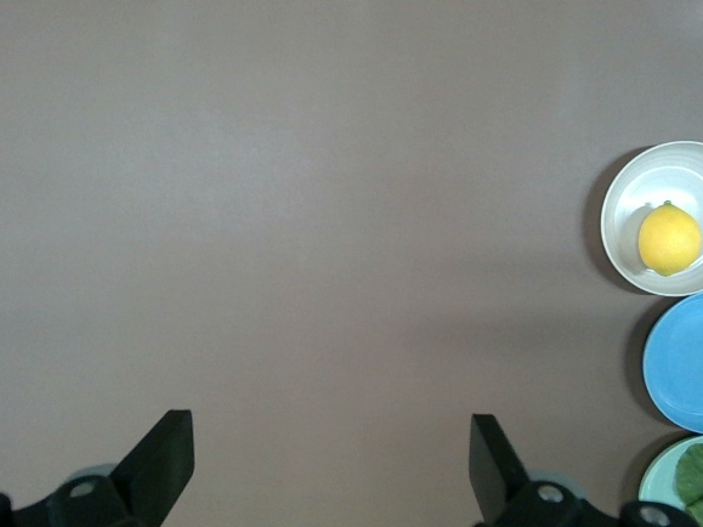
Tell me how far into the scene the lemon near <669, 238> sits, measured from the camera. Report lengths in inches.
About 21.8 in.
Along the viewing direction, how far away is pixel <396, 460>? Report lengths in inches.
About 26.2 in.
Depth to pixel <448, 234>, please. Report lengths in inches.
About 24.7 in.
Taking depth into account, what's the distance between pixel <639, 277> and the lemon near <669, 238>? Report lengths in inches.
About 2.8 in.
